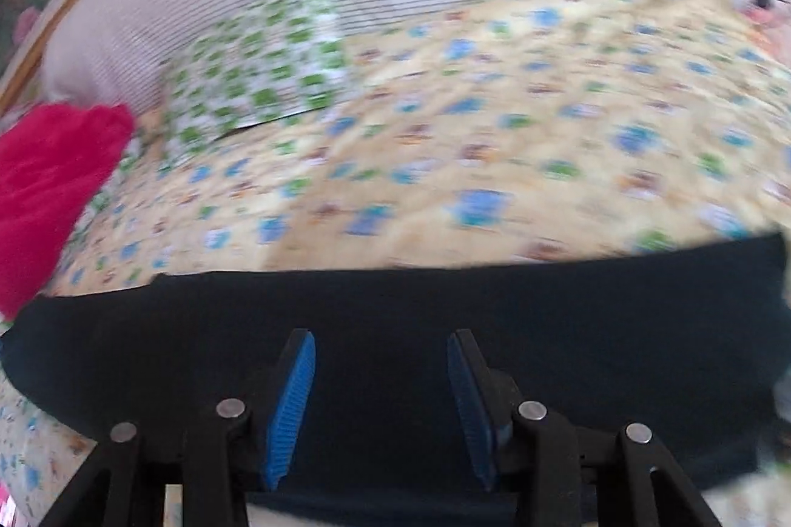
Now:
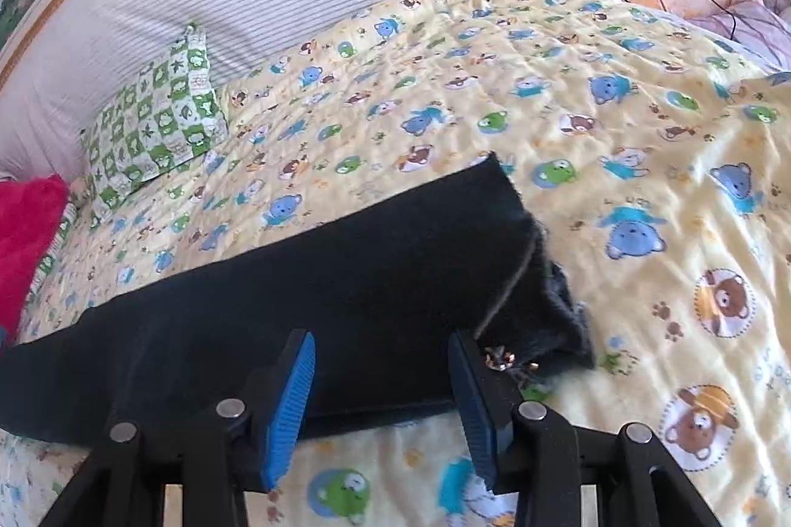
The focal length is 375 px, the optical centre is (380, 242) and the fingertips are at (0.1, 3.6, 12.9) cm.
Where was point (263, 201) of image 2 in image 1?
[440, 188]
